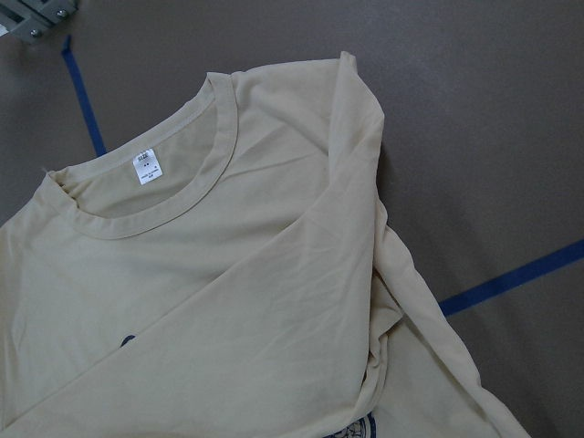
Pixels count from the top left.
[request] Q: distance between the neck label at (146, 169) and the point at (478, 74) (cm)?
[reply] 26.3 centimeters
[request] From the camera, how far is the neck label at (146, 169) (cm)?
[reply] 35.2 centimeters
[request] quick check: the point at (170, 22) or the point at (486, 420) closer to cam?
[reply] the point at (486, 420)
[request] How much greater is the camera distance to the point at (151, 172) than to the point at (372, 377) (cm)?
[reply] 8.9 centimeters
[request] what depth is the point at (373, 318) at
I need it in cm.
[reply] 26.8 centimeters
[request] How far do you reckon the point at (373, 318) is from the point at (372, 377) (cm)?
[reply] 3.5 centimeters
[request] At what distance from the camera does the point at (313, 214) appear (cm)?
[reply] 29.0 centimeters
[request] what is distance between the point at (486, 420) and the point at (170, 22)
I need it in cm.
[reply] 38.0 centimeters
